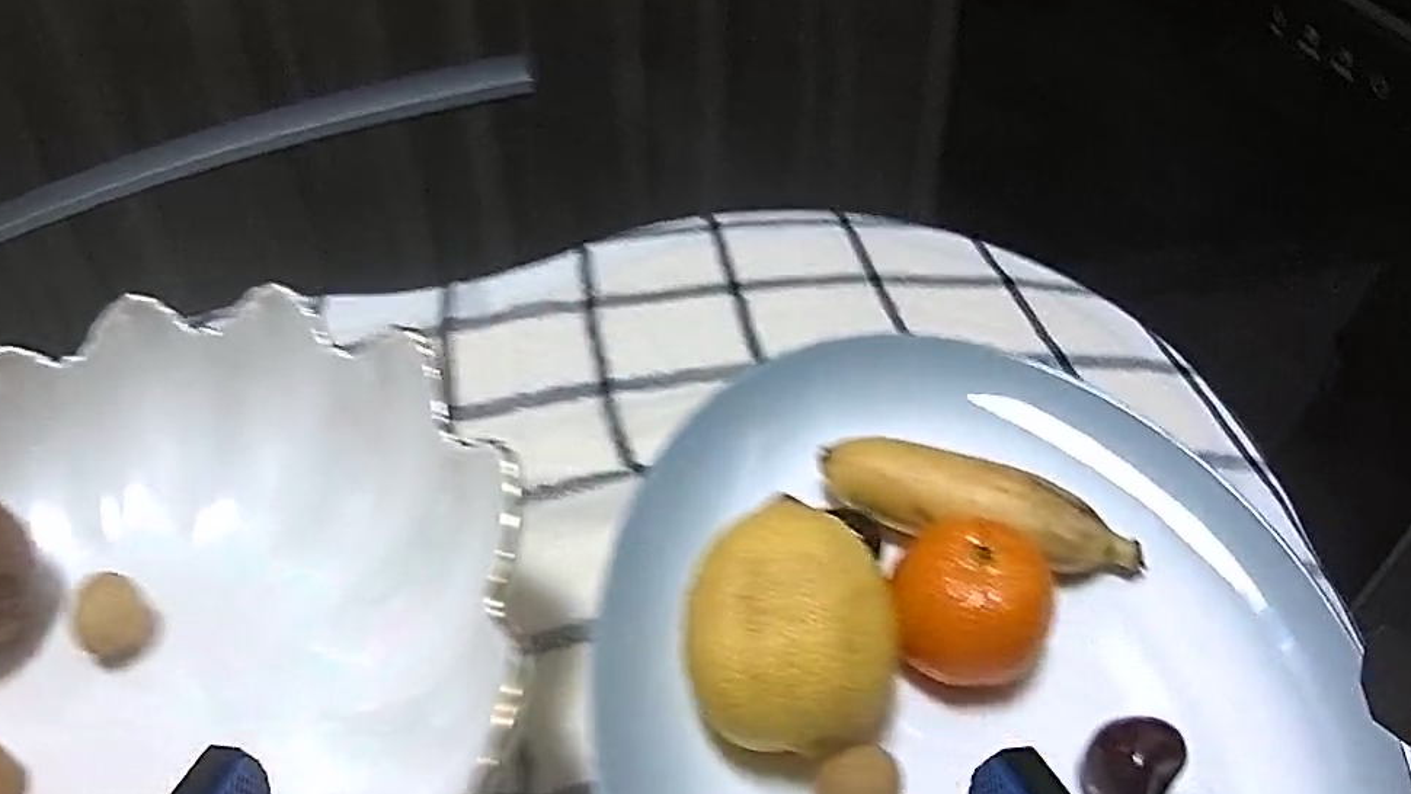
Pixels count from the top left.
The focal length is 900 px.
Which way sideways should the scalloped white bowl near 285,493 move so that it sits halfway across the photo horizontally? right
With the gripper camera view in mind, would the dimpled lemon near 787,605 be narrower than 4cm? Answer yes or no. no
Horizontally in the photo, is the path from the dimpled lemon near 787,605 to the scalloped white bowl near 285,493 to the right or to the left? left
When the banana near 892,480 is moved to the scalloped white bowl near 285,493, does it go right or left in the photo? left
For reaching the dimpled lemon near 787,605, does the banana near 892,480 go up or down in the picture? down
